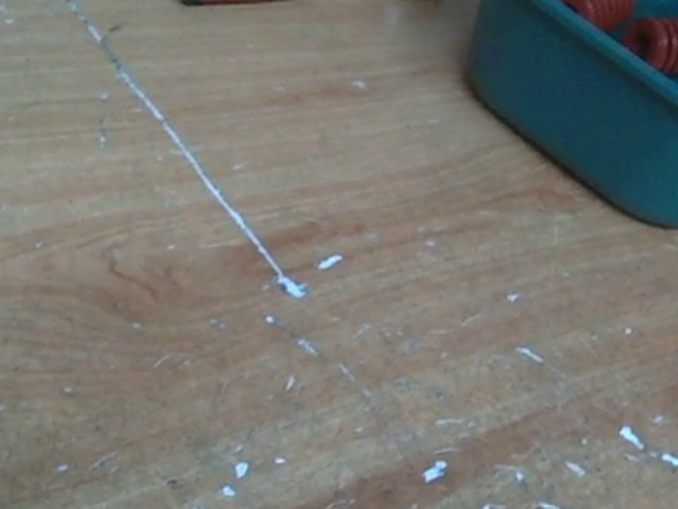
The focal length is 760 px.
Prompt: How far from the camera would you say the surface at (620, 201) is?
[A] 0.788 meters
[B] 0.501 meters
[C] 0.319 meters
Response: [C] 0.319 meters

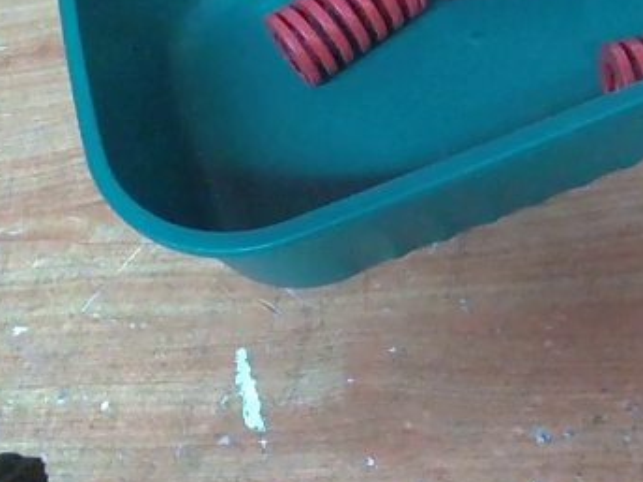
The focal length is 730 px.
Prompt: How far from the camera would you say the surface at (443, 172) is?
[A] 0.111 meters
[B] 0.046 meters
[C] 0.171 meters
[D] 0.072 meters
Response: [C] 0.171 meters

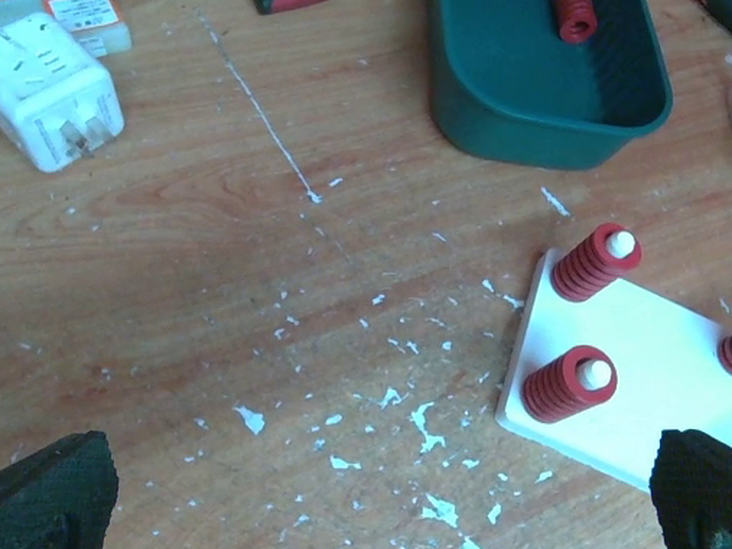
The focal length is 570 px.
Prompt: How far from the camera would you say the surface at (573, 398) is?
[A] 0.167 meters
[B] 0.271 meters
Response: [B] 0.271 meters

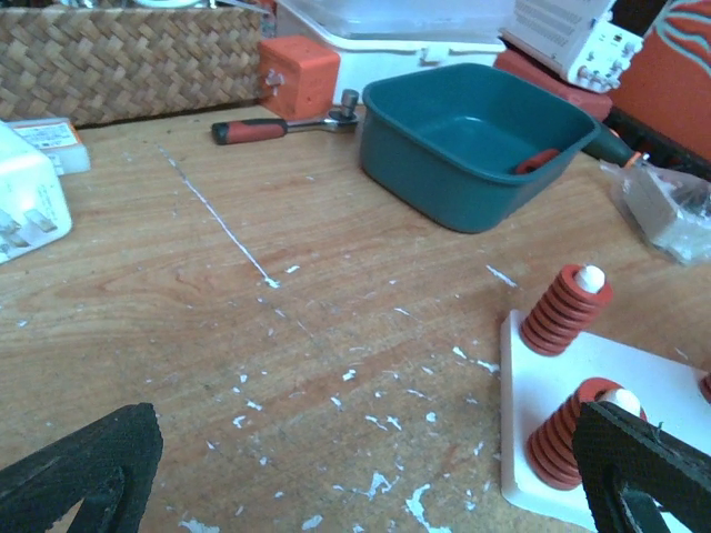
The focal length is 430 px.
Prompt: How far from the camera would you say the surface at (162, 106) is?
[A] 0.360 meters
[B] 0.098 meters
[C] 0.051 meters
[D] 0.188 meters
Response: [A] 0.360 meters

